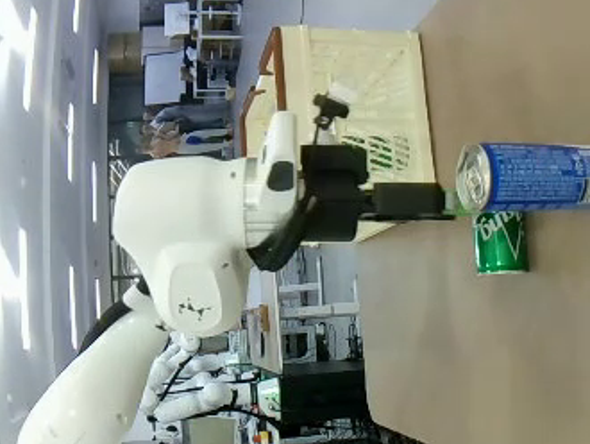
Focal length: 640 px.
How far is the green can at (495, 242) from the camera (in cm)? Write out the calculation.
Physical size ≈ 5.3 cm
Edges: (474, 244), (526, 240)
Size in the image = √((526 − 474)² + (244 − 240)²) = 52 px
Distance from the camera = focal length × physical size / size in the image = 640 × 5.3 / 52 = 65.2 cm
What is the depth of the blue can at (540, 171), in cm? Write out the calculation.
Physical size ≈ 5.0 cm
Edges: (540, 145), (540, 210)
Size in the image = 210 − 145 = 65 px
Distance from the camera = focal length × physical size / size in the image = 640 × 5.0 / 65 = 49.2 cm
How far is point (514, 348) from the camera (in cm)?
68.2
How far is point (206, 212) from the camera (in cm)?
56.5
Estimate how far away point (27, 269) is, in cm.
440.6
